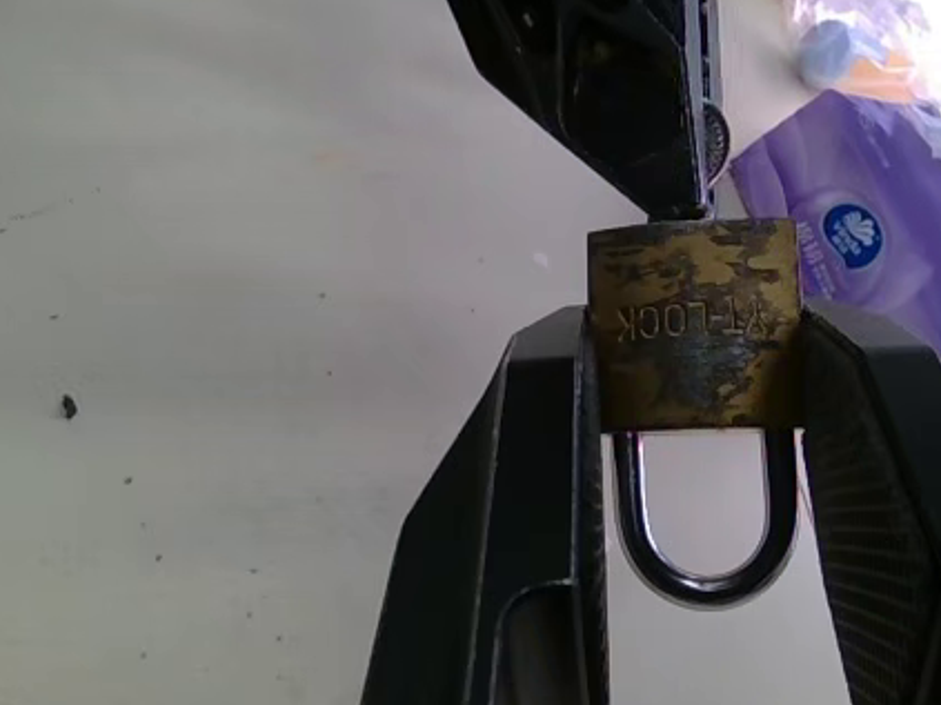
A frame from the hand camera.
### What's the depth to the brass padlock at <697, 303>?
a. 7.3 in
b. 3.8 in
b

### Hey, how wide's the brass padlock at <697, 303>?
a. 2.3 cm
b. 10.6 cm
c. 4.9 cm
a

